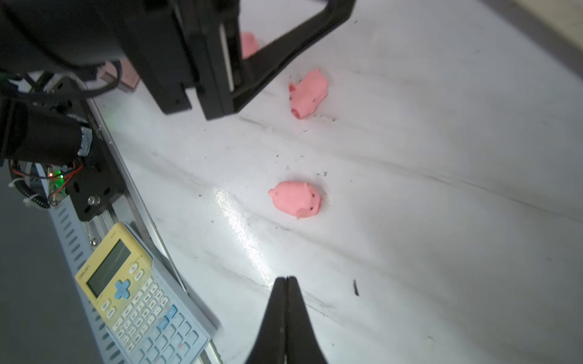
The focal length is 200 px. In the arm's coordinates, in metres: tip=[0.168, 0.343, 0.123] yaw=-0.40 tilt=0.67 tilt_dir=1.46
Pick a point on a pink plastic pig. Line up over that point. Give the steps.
Pink plastic pig: pixel (308, 94)
Where the gripper would land: (306, 246)
Gap right in the image ~ 0.009 m
Gap up in the image ~ 0.134 m
Image right, in the arm's axes = (cos(yaw), sin(yaw)) = (cos(-0.40), sin(-0.40)) = (0.921, -0.389)
Image up, in the arm's axes = (-sin(yaw), cos(yaw)) = (0.389, 0.921)
Move = gap right * image right + gap up * image up = 0.009 * (0.921, -0.389) + 0.134 * (0.389, 0.921) = (0.060, 0.120) m
Goal = tip + move = (0.168, 0.343) + (0.060, 0.120) = (0.228, 0.463) m
Length of the move = sqrt(0.060**2 + 0.120**2) = 0.134 m
Lined up before moving (within 0.02 m)? 0.134 >= 0.02, so no
